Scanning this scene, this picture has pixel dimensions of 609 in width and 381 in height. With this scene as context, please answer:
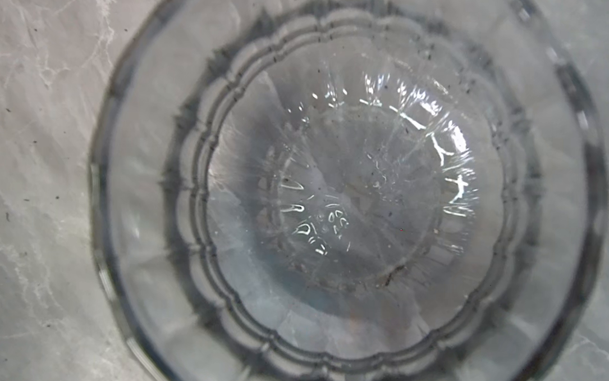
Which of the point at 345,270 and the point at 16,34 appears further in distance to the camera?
the point at 16,34

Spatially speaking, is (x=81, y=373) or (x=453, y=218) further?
(x=81, y=373)

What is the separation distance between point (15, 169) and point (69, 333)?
65mm

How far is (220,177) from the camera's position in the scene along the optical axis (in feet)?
0.510

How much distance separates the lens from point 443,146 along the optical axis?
142 millimetres

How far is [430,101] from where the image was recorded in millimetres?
143

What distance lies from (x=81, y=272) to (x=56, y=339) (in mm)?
26

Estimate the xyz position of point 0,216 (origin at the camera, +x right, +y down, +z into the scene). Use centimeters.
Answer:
(-11.8, 1.0, 17.0)

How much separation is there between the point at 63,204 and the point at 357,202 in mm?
117

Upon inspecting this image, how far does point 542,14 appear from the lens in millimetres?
139

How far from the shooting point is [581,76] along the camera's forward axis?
0.447 feet

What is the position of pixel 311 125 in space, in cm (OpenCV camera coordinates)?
(0.4, -2.4, 15.0)

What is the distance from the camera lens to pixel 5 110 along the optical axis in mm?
171

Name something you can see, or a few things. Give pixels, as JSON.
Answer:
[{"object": "clear grey glass jug", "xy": [347, 172]}]

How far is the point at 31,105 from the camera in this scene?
170mm

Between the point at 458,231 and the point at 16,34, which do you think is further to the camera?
the point at 16,34

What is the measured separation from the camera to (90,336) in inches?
6.43

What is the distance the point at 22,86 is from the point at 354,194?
0.138 meters
